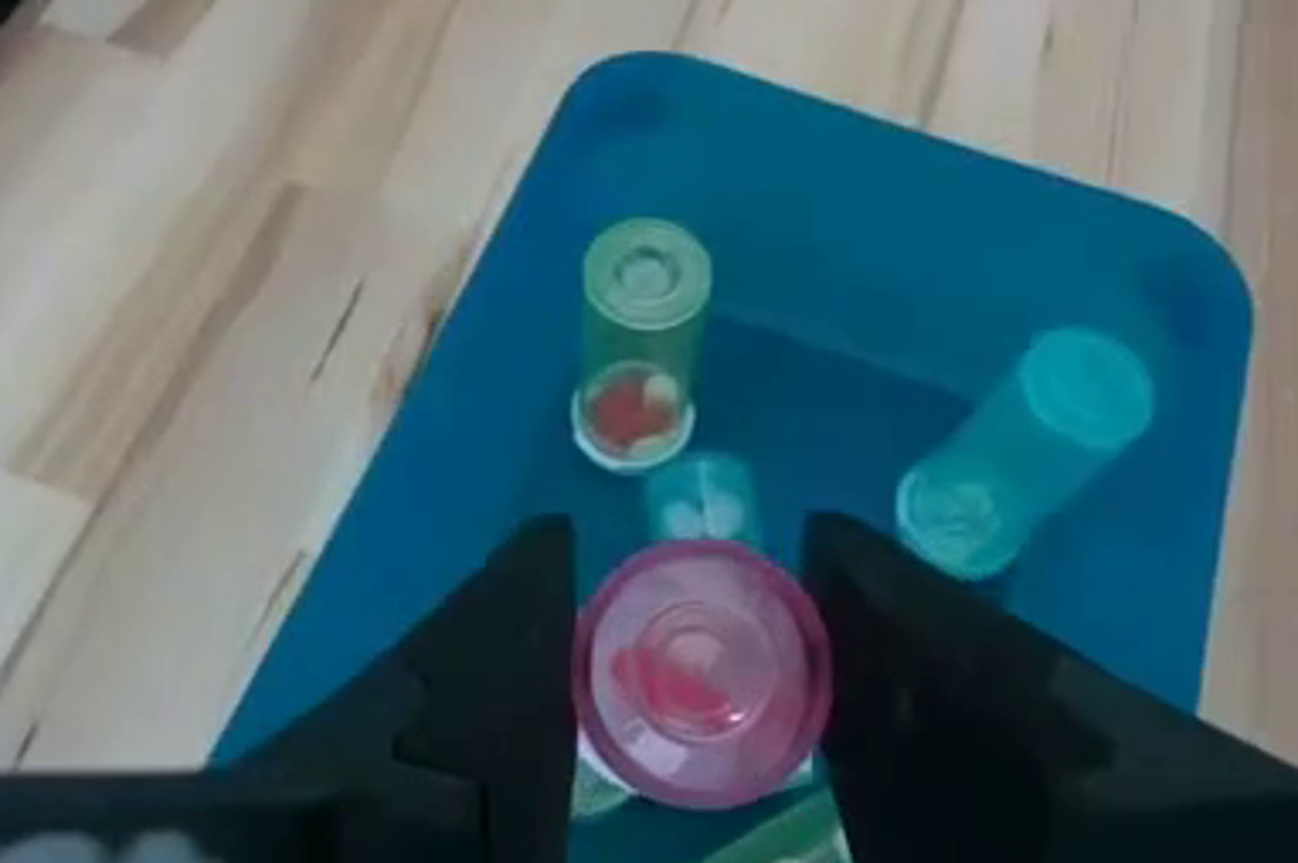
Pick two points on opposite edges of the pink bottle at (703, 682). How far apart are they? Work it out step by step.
Physical size ≈ 2.2 cm
Edges: (703, 541), (703, 806)
Apparent size = 806 − 541 = 265 px
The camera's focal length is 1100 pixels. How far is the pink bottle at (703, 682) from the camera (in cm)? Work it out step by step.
Distance = focal length × physical size ÷ apparent size = 1100 × 2.2 ÷ 265 = 9.1 cm
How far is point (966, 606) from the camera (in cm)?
8.3
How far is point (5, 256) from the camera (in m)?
0.263
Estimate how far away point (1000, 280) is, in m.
0.221
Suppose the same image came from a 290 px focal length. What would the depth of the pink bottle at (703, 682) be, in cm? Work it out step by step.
Distance = focal length × physical size ÷ apparent size = 290 × 2.2 ÷ 265 = 2.4 cm
